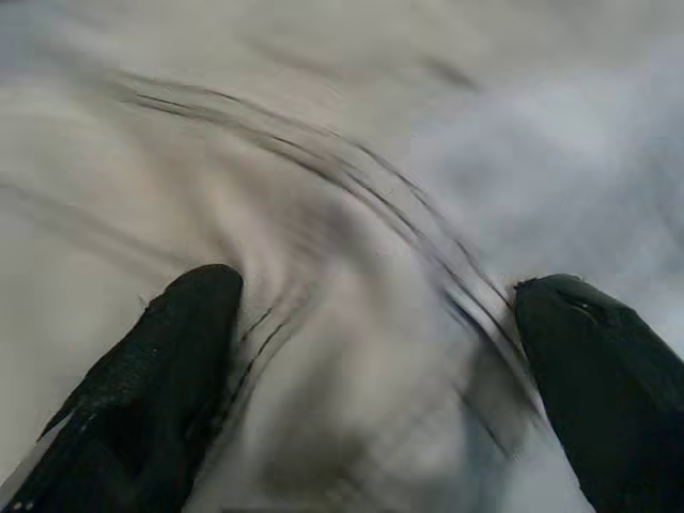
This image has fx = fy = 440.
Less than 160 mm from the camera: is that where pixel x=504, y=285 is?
yes
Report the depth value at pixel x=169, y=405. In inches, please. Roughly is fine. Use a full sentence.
The distance from the camera to pixel x=169, y=405 is 3 in.
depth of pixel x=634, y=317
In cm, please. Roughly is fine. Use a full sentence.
Pixel x=634, y=317 appears at a camera distance of 7 cm.
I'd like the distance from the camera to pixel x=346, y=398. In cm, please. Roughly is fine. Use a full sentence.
The camera is separated from pixel x=346, y=398 by 9 cm.
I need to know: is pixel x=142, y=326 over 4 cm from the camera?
yes
